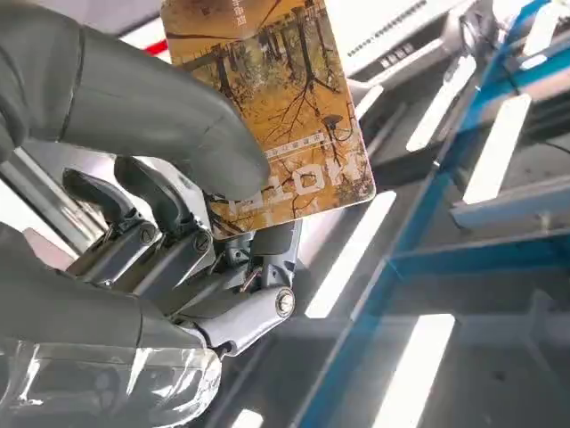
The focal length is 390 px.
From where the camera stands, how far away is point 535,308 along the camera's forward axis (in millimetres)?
2001

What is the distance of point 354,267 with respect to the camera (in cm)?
304.8

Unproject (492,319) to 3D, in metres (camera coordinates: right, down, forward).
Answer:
(1.095, 0.559, 2.092)

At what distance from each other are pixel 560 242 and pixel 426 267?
0.72 meters

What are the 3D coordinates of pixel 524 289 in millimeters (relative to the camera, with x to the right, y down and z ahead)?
(1274, 403, 2125)

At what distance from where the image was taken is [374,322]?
2439 mm

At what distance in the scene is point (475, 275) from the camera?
234.5cm

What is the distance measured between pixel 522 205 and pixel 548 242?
34.9cm

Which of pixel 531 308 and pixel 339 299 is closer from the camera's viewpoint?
pixel 531 308

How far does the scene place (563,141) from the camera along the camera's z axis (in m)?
2.98

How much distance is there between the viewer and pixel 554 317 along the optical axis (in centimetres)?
193.4

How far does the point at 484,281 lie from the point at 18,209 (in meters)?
3.20

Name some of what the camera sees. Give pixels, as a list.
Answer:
- yellow-orange printed card (275, 98)

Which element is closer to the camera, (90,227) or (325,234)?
(90,227)

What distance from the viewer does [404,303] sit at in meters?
2.50

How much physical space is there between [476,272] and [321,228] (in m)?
1.72

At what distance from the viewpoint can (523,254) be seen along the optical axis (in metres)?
2.11
